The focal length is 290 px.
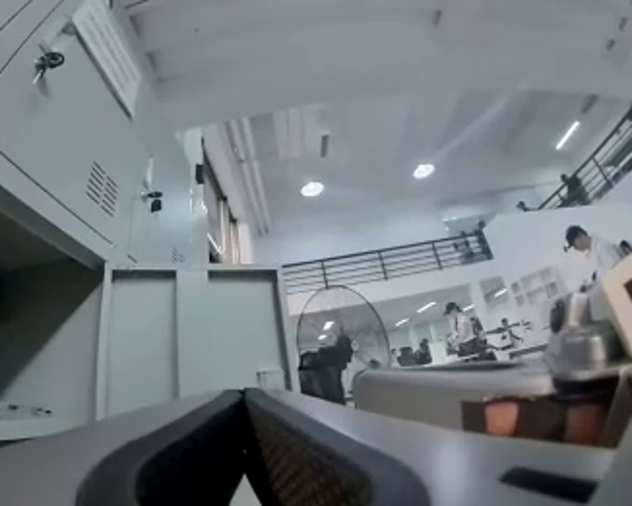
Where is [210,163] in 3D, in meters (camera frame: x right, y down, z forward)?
(-1.752, -1.549, 4.633)

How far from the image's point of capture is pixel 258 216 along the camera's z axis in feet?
20.298

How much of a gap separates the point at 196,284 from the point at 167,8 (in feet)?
5.303

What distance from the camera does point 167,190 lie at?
59.6 cm

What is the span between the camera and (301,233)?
5.775 meters

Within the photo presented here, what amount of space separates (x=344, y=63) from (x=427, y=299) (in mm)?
3708

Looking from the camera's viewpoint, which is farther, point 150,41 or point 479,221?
point 479,221

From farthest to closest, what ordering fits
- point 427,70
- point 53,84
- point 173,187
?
point 427,70, point 173,187, point 53,84

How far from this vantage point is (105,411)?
0.262m

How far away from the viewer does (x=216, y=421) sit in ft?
0.275

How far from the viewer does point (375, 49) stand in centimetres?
168.8

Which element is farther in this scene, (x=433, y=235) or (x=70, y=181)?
(x=433, y=235)

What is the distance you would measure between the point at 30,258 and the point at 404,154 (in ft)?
15.503

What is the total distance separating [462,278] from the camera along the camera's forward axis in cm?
458.1

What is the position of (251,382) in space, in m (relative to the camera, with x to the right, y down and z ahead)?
(-0.080, 0.172, 0.358)

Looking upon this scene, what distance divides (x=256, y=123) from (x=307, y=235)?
7.608 feet

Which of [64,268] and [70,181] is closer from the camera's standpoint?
[70,181]

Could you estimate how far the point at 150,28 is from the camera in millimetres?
1171

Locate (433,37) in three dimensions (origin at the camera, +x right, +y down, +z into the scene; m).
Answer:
(0.830, -1.383, 1.685)

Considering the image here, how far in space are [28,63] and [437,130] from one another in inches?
180.94

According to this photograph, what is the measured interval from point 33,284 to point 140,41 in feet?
5.264

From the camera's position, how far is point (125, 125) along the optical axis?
423 millimetres

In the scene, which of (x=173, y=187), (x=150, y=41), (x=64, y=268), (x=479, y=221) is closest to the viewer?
(x=64, y=268)
